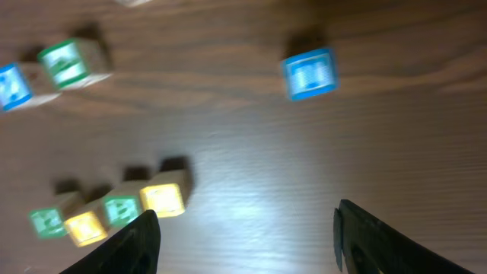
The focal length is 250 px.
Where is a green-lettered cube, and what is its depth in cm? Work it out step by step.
Location: (73, 60)
Edges: (50, 74), (102, 52)
Apparent size = √((102 - 50)² + (74 - 52)²) = 56 px
Actual size ≈ 4.3 cm
Depth = focal length · actual size / apparent size = 250 · 4.3 / 56 = 19.2 cm
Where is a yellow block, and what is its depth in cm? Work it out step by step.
Location: (84, 225)
Edges: (78, 215), (92, 243)
Apparent size = √((92 - 78)² + (243 - 215)²) = 31 px
Actual size ≈ 2.9 cm
Depth = focal length · actual size / apparent size = 250 · 2.9 / 31 = 23.4 cm
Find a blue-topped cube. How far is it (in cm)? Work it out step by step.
Location: (308, 68)
Edges: (286, 80), (335, 67)
Apparent size = √((335 - 286)² + (80 - 67)²) = 51 px
Actual size ≈ 3.5 cm
Depth = focal length · actual size / apparent size = 250 · 3.5 / 51 = 17.2 cm
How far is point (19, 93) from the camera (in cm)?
19.6
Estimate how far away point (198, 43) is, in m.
0.204
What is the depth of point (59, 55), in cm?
18.5
